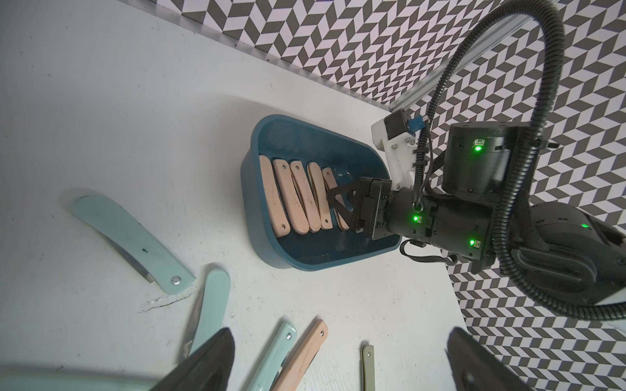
Question: Give the sideways, vertical and forward/back distances from the fingertips to the blue storage box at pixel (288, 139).
1: 6 centimeters to the right; 3 centimeters down; 23 centimeters forward 2: 6 centimeters to the left; 3 centimeters up; 23 centimeters forward 3: 6 centimeters to the left; 3 centimeters down; 23 centimeters forward 4: 6 centimeters to the right; 3 centimeters up; 23 centimeters forward
Answer: 2

